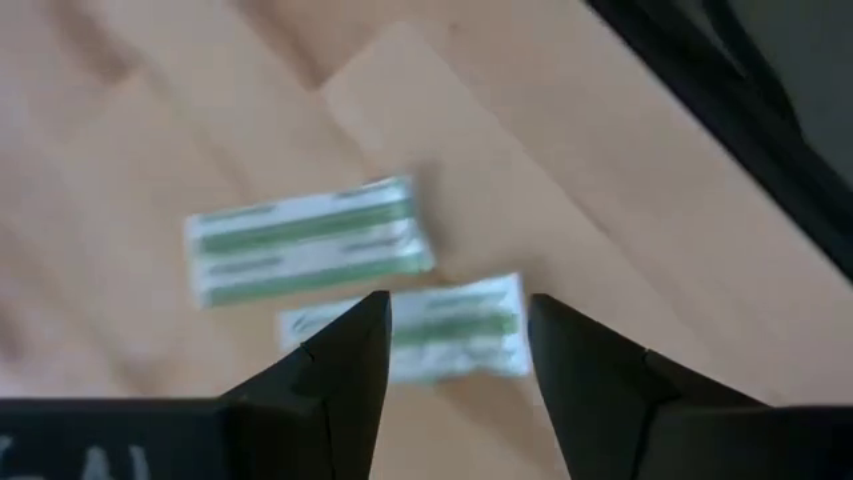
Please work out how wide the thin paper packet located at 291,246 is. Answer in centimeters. 3.5 cm
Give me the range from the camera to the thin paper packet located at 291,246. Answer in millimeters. 164 mm
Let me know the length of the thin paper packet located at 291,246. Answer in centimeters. 9.0 cm
